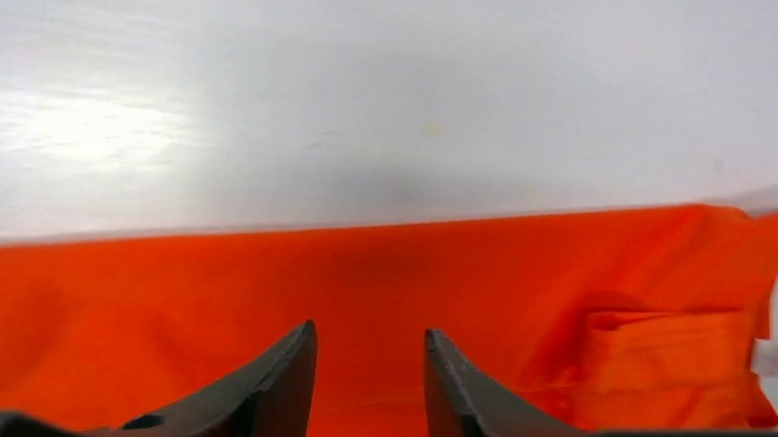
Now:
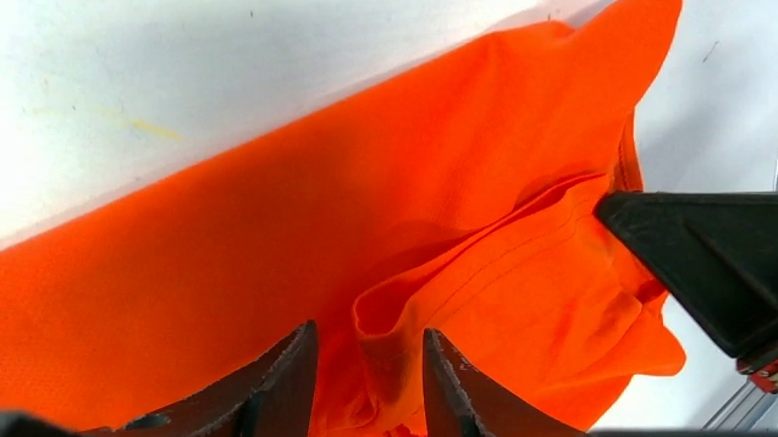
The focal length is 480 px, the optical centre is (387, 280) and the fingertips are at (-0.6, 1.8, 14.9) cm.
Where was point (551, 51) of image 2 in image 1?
[732, 223]
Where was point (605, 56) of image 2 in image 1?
[767, 238]
